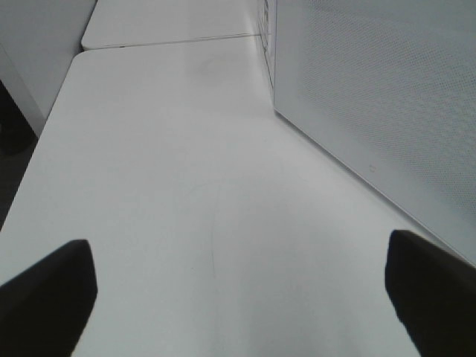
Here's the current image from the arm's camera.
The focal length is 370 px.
> For the microwave located at (372, 76), give the up-or-down offset from the gripper's boresight in the wrist image. (in cm) Positive means up.
2.4
> The gripper must shift which way to line up with the microwave located at (372, 76), left or right?
right
